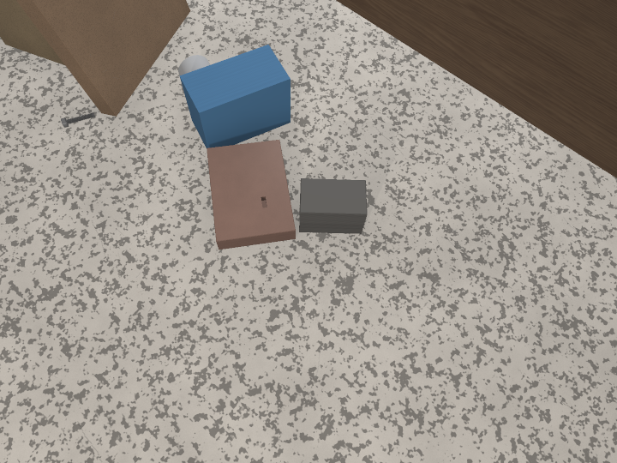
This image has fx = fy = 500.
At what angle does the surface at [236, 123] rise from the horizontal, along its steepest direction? ~90 deg
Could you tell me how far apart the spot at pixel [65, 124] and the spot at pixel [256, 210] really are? ~22.2 cm
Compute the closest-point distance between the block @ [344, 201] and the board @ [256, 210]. ~0.4 cm
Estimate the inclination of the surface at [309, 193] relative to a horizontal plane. ~0 deg
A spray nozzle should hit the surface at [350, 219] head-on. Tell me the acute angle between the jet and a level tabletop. ~0 deg
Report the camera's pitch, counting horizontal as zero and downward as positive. ~65 deg
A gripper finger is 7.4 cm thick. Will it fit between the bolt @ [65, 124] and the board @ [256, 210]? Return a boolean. true
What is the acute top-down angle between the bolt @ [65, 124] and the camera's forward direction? ~64 deg
